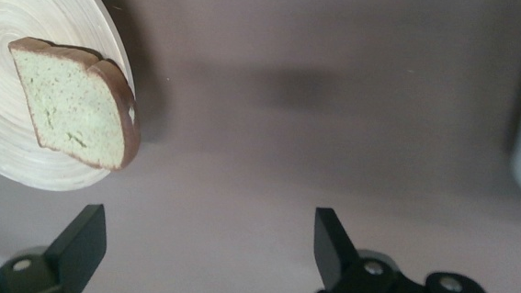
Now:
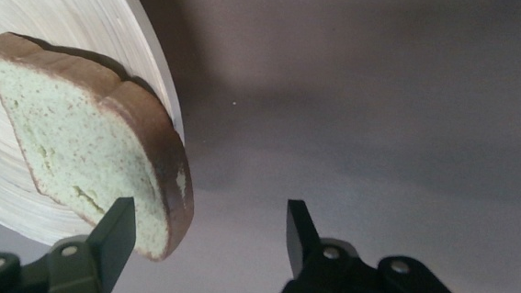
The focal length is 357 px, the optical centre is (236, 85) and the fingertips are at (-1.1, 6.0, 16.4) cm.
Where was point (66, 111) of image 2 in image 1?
[67, 79]
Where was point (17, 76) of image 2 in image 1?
[36, 61]
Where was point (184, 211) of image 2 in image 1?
[134, 134]
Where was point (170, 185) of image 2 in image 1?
[125, 114]
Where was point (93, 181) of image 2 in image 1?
[80, 123]
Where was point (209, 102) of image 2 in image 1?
[152, 79]
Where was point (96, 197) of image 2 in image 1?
[82, 135]
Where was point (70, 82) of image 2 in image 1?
[71, 60]
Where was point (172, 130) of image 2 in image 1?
[126, 85]
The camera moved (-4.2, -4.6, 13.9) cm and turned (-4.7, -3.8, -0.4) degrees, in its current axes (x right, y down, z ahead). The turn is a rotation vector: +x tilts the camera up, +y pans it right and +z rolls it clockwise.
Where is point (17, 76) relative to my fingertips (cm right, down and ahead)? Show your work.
Same point in image 1: (36, 61)
Lens distortion: small
With the camera's turn undone = (36, 61) rotated by (4.7, 3.8, 0.4) degrees = (65, 31)
Disparity in x = 65 - 17 = 48 px
Pixels from centre = 65 - 236 = -171 px
Depth = (focal length · move right - pixels from centre · move ahead) / disparity = (357 · (-4.2) - (-171) · 13.9) / 48 = (-1499.4 - (-2376.9)) / 48 = 877.5 / 48 = 18.3 cm
Right of the camera = (x - centre x) · depth / focal length = (17 - 236) · 18.3 / 357 = -11.2 cm
Down from the camera = (y - centre y) · depth / focal length = (76 - 85) · 18.3 / 357 = -0.5 cm
From the fingertips = (right, down, depth) - fingertips = (-11.2, -0.5, 18.3) - (-1.1, 6.0, 16.4) = (-10.1, -6.5, 1.9) cm
Would the fingertips close on that exact spot? no
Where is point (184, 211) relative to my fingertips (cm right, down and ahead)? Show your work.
Same point in image 1: (134, 134)
Lens distortion: small
With the camera's turn undone = (134, 134) rotated by (4.7, 3.8, 0.4) degrees = (160, 103)
Disparity in y = 103 - 211 = -108 px
Pixels from centre = 103 - 85 = 18 px
Depth = (focal length · move down - pixels from centre · move ahead) / disparity = (357 · (-4.6) - 18 · 13.9) / (-108) = (-1642.2 - 250.2) / (-108) = -1892.4 / (-108) = 17.5 cm
Right of the camera = (x - centre x) · depth / focal length = (184 - 236) · 17.5 / 357 = -2.5 cm
Down from the camera = (y - centre y) · depth / focal length = (211 - 85) · 17.5 / 357 = 6.2 cm
From the fingertips = (right, down, depth) - fingertips = (-2.5, 6.2, 17.5) - (-1.1, 6.0, 16.4) = (-1.4, 0.2, 1.1) cm
Would the fingertips close on that exact spot? maybe
